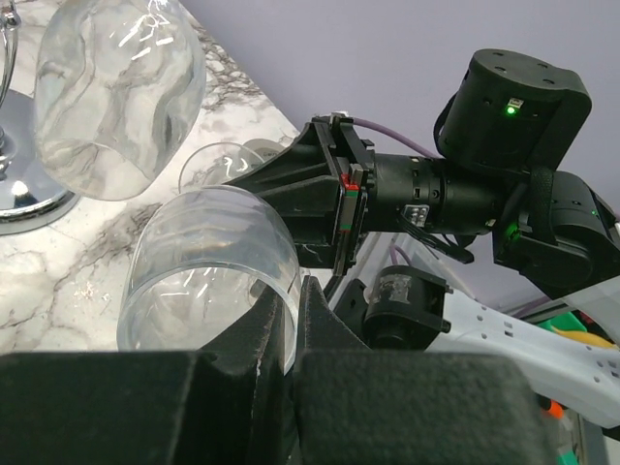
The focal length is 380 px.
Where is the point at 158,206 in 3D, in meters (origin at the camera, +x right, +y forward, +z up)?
(-0.166, 0.406, 0.033)

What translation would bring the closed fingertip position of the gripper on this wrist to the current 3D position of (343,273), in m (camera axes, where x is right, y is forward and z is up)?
(0.027, 0.107, -0.006)

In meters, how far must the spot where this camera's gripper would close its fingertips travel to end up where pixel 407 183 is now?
0.132

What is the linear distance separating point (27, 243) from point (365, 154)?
289mm

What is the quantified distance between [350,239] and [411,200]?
0.166ft

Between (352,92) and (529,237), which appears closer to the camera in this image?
(529,237)

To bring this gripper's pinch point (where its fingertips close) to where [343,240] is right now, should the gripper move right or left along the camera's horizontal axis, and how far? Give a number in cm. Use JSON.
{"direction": "right", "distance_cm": 2.6}

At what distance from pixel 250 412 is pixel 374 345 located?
33.1 centimetres

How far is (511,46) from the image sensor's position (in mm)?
479

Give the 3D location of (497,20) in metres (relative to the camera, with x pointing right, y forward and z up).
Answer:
(0.232, 0.472, 0.272)

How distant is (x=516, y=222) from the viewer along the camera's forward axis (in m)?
0.240

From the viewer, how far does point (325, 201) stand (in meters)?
0.212

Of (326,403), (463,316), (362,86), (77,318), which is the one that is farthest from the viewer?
(362,86)

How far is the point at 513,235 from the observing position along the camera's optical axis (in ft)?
0.791

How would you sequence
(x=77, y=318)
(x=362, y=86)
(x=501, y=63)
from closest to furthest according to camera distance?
(x=501, y=63), (x=77, y=318), (x=362, y=86)

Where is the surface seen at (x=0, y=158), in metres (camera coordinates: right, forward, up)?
(-0.258, 0.310, 0.065)

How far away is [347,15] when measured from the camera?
0.544 m

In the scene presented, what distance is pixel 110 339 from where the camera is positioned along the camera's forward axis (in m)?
0.320

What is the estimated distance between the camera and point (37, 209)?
314mm

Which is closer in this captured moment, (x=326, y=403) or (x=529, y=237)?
(x=326, y=403)

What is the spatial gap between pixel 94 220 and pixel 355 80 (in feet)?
1.396

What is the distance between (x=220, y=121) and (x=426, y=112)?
0.306m

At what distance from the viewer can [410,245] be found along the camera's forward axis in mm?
671

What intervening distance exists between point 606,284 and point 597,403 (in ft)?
0.531

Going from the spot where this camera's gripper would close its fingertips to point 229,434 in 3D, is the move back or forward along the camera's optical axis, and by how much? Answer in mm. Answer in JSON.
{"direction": "back", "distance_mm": 95}

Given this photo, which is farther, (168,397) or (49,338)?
(49,338)

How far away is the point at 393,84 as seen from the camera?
1.874 ft
